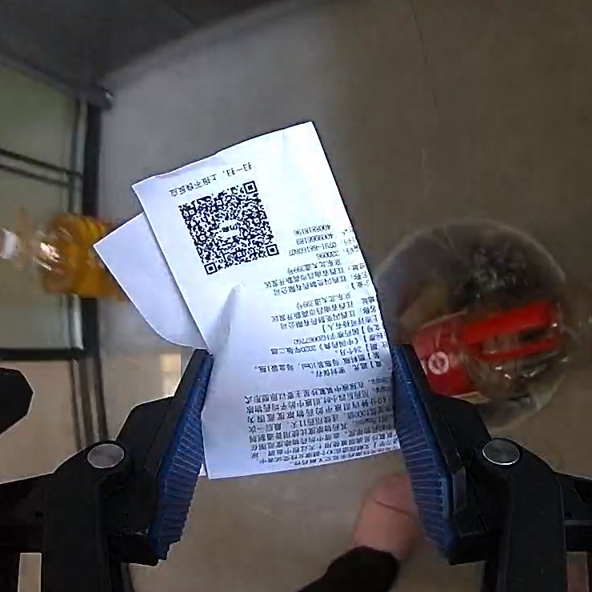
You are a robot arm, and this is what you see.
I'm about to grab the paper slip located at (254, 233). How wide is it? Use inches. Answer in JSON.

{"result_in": 1.7}

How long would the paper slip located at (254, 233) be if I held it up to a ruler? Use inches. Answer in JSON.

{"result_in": 3.1}

